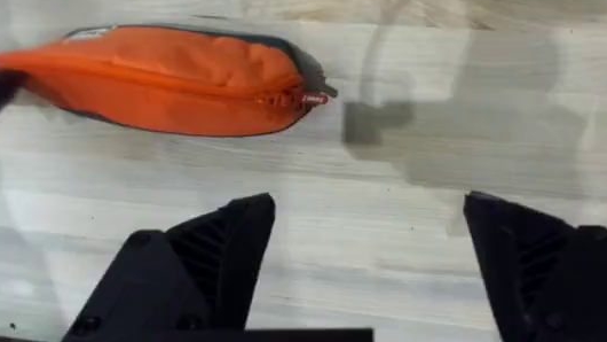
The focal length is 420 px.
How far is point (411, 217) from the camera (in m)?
0.393
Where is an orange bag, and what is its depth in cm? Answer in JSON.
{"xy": [157, 78], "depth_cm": 29.4}
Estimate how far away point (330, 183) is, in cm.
39.3
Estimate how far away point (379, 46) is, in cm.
34.9
